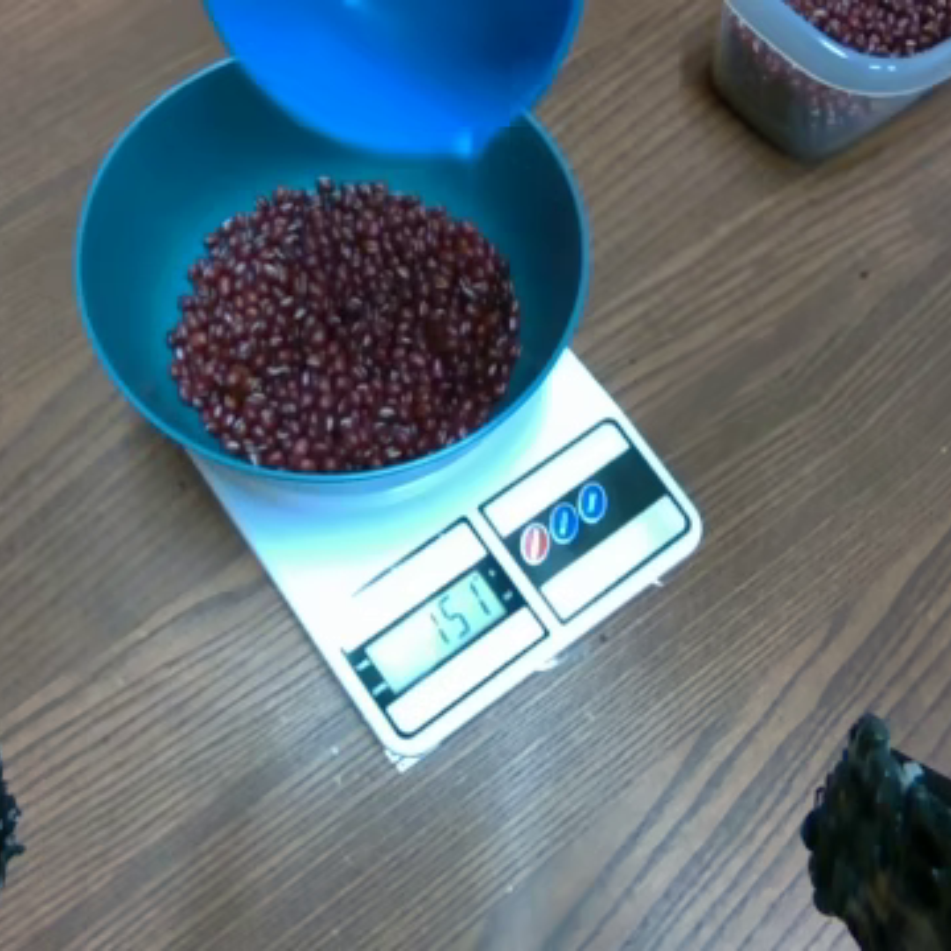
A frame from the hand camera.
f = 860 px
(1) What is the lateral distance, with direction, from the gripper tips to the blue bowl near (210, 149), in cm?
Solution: Roughly 8.2 centimetres to the left for the blue bowl near (210, 149).
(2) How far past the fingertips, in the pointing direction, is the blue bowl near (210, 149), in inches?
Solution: Looks like 10.6 inches.
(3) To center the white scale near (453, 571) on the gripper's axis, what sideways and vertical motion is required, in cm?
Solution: To line the gripper up with the white scale near (453, 571) in its own frame, it should move 0.9 centimetres to the right and 10.4 centimetres down.
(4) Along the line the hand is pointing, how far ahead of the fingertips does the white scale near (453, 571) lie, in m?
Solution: About 0.208 metres along the axis.
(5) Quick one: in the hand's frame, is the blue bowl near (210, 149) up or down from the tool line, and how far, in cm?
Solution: In the gripper's own frame, the vertical correction needed to align with the blue bowl near (210, 149) is 4.2 centimetres up.
